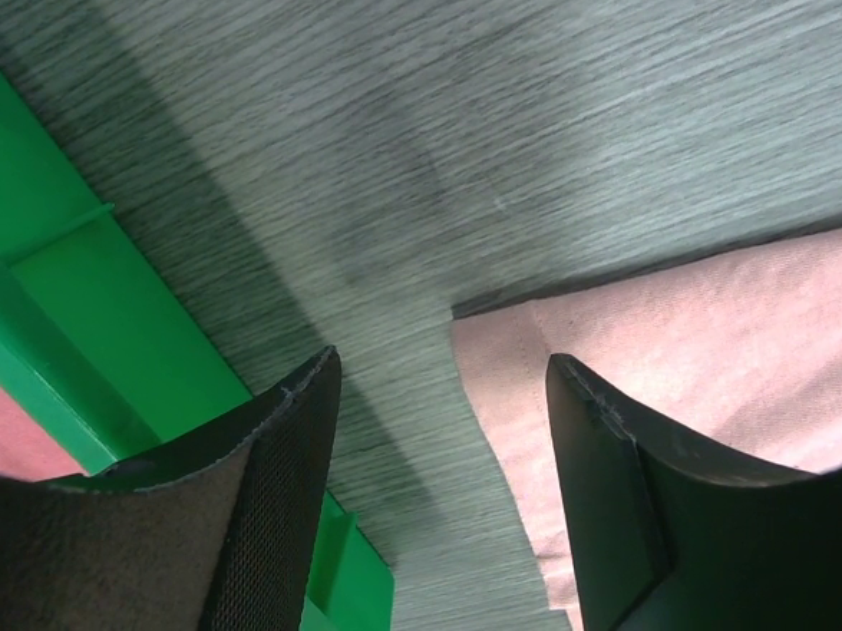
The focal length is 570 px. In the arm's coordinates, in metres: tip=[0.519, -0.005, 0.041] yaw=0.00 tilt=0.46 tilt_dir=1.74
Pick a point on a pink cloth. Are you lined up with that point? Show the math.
Pink cloth: at (776, 347)
Going straight down, the gripper lands at: (453, 322)
Gap right in the image: about 0.096 m
Gap up in the image: about -0.004 m
Image right, in the arm's axes = (cos(yaw), sin(yaw)) = (cos(0.00), sin(0.00)) = (1.000, 0.000)
Image up, in the arm's axes = (-sin(yaw), cos(yaw)) = (0.000, 1.000)
Move = gap right * image right + gap up * image up = 0.096 * (1.000, 0.000) + (-0.004) * (0.000, 1.000) = (0.096, -0.004) m
Target = tip + move = (0.519, -0.005) + (0.096, -0.004) = (0.615, -0.009) m
Length of the move = sqrt(0.096^2 + (-0.004)^2) = 0.096 m
Lined up (within 0.02 m)? 0.096 >= 0.02, so no
